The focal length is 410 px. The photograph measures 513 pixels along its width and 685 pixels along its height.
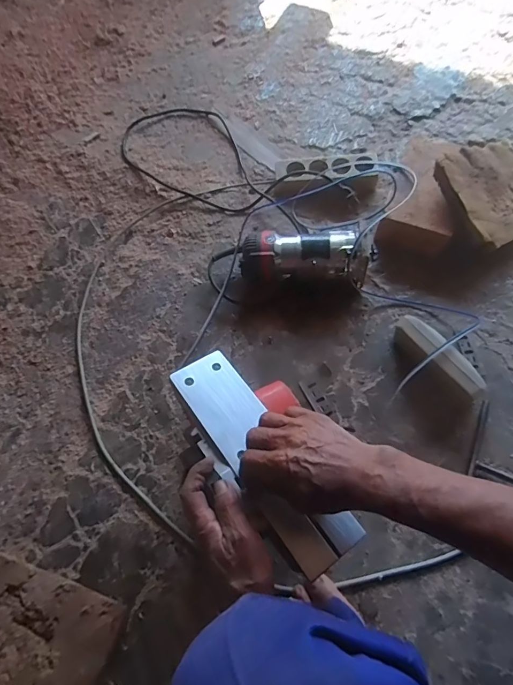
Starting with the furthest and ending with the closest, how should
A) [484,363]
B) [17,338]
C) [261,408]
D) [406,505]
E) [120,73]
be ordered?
1. [120,73]
2. [17,338]
3. [484,363]
4. [261,408]
5. [406,505]

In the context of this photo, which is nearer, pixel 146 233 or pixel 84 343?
pixel 84 343

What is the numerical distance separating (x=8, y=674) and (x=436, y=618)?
0.521 metres

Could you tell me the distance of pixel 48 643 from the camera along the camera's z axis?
1.656 feet

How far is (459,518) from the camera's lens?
0.325 m

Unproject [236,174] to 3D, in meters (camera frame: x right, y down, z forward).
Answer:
(-0.042, -0.350, 0.857)

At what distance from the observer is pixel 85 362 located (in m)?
0.681

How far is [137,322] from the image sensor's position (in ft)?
2.333

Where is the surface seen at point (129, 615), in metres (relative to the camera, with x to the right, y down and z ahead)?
(-0.162, 0.346, 0.527)

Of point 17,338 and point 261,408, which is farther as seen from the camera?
point 17,338

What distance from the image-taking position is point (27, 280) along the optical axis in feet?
2.515

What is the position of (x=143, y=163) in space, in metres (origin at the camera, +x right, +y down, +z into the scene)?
(-0.239, -0.378, 0.869)

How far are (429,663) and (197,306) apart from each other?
0.589 m

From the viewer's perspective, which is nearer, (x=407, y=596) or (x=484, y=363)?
(x=407, y=596)

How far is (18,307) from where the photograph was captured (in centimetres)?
74.5

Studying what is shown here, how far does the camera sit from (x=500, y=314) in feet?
2.239

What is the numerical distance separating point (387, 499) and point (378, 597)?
0.263 meters

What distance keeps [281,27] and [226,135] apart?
1.410 ft

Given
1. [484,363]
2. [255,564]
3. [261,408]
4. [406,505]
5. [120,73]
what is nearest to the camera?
[406,505]

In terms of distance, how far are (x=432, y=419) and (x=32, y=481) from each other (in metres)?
0.595

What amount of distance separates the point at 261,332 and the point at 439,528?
0.420 m

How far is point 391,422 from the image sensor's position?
2.036ft

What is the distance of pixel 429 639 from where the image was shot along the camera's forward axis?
1.661 ft
